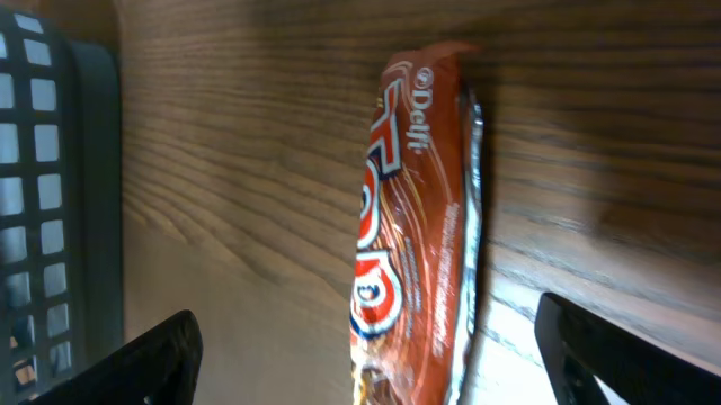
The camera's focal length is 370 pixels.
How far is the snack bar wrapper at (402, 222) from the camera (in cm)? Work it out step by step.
True span ≈ 4.1 cm
Opposite edges: (361, 220), (480, 228)
Apparent span = √((480 − 361)² + (228 − 220)²) = 119 px
Distance = focal length × true span / apparent span = 370 × 4.1 / 119 = 12.7 cm
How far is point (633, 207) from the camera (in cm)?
10.9
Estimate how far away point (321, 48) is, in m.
0.172
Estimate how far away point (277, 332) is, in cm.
21.4
